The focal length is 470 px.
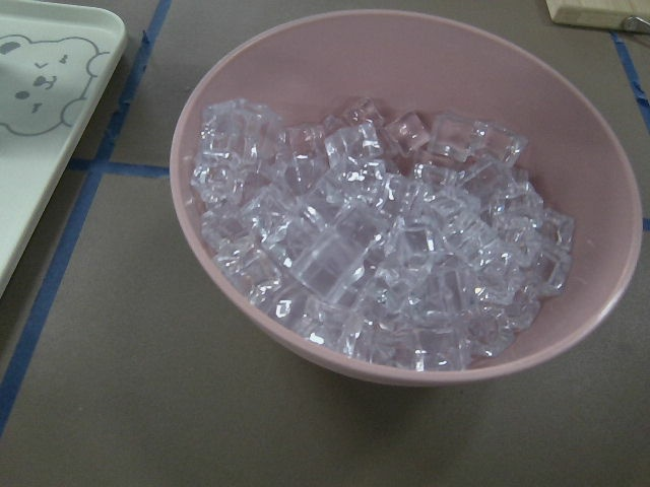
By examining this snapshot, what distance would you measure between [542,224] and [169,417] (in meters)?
0.211

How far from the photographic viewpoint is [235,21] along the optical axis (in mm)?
396

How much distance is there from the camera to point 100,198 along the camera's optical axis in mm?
299

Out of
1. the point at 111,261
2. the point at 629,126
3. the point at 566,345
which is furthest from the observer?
the point at 629,126

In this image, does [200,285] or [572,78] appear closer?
[200,285]

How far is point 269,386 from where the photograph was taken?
248 mm

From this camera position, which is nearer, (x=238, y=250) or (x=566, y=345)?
(x=566, y=345)

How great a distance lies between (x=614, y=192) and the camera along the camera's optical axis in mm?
218

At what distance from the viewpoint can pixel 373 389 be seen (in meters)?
0.252

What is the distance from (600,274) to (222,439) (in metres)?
0.192

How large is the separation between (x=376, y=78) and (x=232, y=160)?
0.359ft

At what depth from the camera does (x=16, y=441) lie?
22.5cm

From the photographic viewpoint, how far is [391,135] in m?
0.276

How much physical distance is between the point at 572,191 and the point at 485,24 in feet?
0.802

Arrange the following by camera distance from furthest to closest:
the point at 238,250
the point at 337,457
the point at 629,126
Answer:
the point at 629,126 → the point at 337,457 → the point at 238,250

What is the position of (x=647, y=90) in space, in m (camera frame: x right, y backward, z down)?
(0.269, -0.392, -0.130)

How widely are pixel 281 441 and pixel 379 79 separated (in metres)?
0.208

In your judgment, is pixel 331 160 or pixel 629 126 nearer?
pixel 331 160

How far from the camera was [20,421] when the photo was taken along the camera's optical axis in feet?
0.755

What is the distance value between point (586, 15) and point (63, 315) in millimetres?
481

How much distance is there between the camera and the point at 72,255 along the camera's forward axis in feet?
0.910

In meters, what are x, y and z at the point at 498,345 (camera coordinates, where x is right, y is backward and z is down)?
(0.077, -0.210, 0.044)

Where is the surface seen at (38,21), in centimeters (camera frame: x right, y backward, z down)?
(-22.9, -37.4, -17.9)
